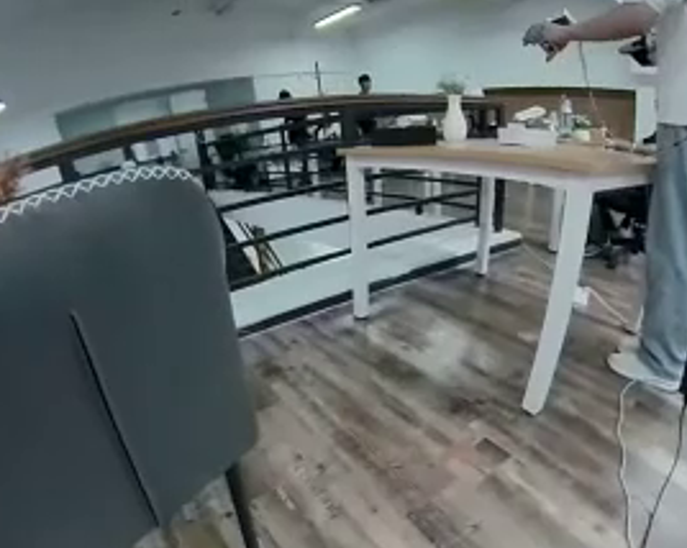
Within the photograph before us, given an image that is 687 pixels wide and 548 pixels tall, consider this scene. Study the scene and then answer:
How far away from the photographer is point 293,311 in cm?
184.9

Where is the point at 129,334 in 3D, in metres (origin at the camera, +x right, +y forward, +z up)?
(-0.169, 0.274, -0.042)

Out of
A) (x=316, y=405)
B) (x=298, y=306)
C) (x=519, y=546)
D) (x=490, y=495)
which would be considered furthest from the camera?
(x=298, y=306)

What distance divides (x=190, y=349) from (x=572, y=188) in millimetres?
977

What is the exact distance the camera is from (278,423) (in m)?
1.15

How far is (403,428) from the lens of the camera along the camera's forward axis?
3.686ft

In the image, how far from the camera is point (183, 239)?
300mm

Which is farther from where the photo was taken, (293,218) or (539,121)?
(293,218)

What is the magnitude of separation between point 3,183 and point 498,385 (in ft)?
5.48

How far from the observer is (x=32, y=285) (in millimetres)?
198

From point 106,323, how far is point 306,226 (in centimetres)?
168.3

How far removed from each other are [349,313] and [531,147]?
3.421 feet

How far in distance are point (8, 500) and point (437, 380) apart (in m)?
1.32

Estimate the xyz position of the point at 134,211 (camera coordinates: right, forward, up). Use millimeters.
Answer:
(-145, 255, 51)

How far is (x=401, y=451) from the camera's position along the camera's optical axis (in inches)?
40.57

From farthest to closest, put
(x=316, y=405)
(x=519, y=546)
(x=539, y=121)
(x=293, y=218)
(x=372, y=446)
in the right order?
(x=293, y=218) → (x=539, y=121) → (x=316, y=405) → (x=372, y=446) → (x=519, y=546)

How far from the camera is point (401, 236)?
2311 mm

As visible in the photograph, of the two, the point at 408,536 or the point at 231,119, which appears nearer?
the point at 408,536

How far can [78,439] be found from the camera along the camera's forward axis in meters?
0.25

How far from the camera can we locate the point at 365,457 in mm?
1012

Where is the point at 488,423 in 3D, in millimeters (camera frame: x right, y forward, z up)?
(461, 1130, -437)

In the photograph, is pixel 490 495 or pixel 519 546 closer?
pixel 519 546

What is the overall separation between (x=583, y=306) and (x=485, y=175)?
1.19 metres
